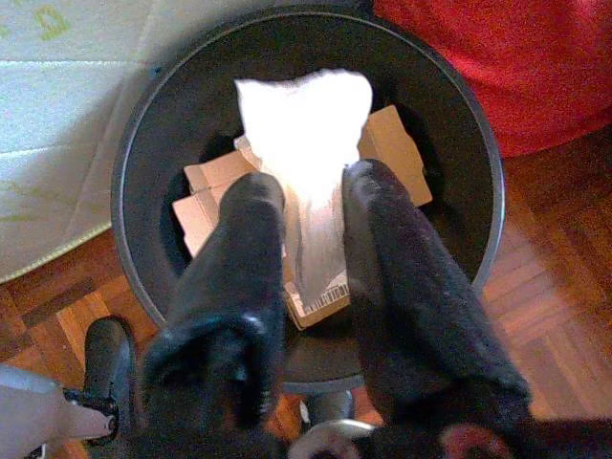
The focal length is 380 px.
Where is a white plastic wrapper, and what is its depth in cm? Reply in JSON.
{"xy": [302, 123], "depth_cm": 10.5}
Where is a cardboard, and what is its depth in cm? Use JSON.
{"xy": [385, 142], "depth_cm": 33.4}
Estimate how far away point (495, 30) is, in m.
0.25
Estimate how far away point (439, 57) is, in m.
0.27
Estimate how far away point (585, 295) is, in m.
0.53
